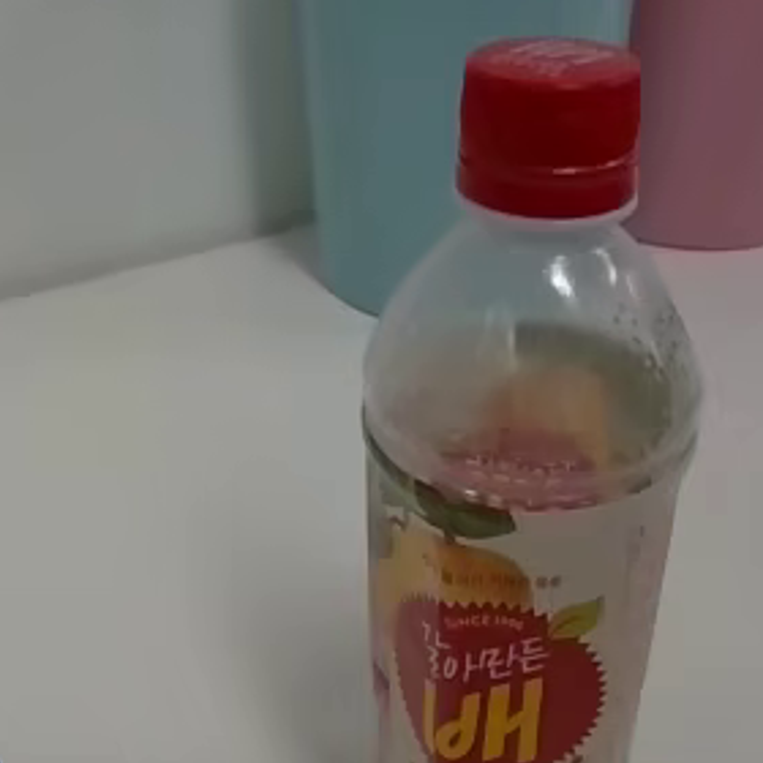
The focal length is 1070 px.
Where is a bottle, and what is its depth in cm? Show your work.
Pixel: (530, 486)
Endpoints: (369, 482), (679, 482)
Size in pixels = 679 - 369 = 310 px
Physical size ≈ 6.1 cm
Depth = focal length · physical size / size in pixels = 1070 · 6.1 / 310 = 21.1 cm
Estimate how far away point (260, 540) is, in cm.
40.1
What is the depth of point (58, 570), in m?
0.389
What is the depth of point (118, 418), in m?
0.466
